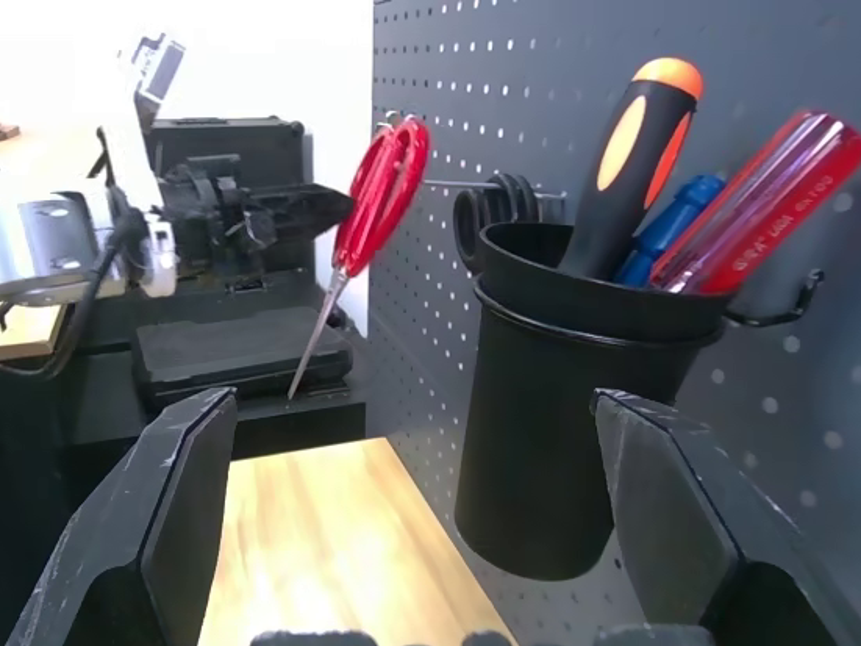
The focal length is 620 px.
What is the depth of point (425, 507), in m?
0.577
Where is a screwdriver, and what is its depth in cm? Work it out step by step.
Location: (650, 121)
Endpoints: (599, 155), (665, 183)
Span in pixels = sqrt((665 - 599)**2 + (183 - 155)**2) = 72 px
Physical span ~ 2.4 cm
Distance = focal length * physical span / span in pixels = 620 * 2.4 / 72 = 20.7 cm
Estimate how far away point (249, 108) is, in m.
1.566
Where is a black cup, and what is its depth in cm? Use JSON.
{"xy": [560, 335], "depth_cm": 18.4}
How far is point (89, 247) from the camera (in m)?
0.296
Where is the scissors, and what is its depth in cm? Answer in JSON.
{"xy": [391, 172], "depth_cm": 33.3}
